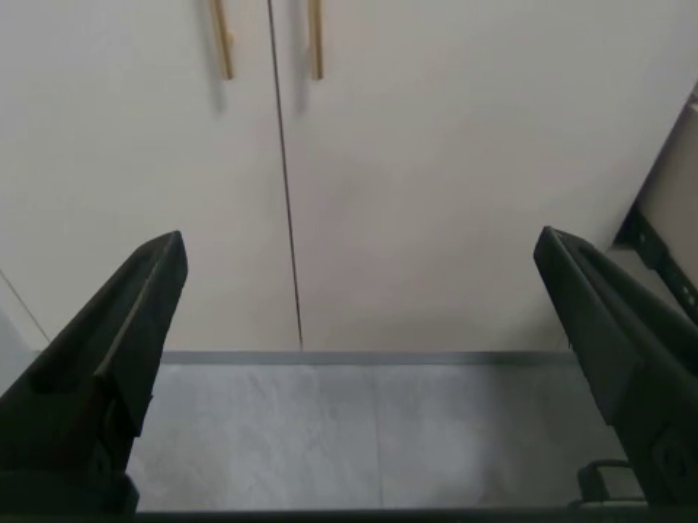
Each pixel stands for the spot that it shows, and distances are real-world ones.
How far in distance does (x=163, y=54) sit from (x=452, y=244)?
391 millimetres

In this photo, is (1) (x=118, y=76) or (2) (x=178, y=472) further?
(2) (x=178, y=472)

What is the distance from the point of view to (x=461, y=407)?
2.692 ft

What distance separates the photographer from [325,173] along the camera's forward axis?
0.530m

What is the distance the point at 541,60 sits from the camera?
45.4 centimetres

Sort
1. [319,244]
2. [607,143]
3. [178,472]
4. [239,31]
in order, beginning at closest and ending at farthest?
[239,31] → [607,143] → [319,244] → [178,472]

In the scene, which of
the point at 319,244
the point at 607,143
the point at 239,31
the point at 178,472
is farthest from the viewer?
the point at 178,472

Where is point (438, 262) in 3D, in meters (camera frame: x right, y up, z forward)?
(0.116, -0.001, 0.634)

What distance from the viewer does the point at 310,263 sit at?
62.7cm

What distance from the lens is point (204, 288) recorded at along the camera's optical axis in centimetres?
64.8

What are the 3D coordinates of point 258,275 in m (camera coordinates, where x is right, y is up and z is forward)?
(-0.123, -0.018, 0.636)

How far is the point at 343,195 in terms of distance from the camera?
1.813ft

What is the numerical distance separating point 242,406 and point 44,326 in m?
0.331

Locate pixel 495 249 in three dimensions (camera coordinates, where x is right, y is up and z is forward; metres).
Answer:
(0.186, 0.016, 0.623)

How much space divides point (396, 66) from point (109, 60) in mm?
264

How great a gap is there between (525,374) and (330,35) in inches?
26.78

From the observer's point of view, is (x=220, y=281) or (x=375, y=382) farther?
(x=375, y=382)

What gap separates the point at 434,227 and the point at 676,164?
26.7 cm

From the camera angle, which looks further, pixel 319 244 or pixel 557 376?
pixel 557 376

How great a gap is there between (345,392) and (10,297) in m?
0.531

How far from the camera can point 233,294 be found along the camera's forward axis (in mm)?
659

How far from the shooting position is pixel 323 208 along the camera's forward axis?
565 mm

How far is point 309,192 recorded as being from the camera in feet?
1.794
